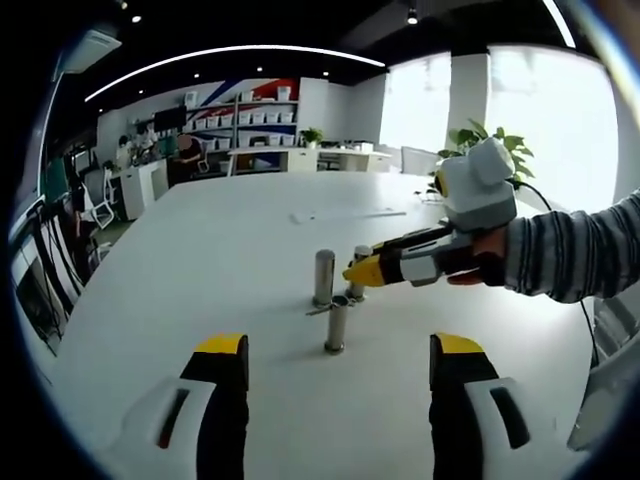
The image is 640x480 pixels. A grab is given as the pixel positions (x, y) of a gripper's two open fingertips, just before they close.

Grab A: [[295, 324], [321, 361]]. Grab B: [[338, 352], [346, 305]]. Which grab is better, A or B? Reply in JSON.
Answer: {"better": "B", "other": "misses"}

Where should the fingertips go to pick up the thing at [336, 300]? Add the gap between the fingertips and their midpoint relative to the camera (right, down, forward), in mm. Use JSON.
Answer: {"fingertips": [[303, 323], [369, 328]], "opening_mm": 55, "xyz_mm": [2, 68, 167]}

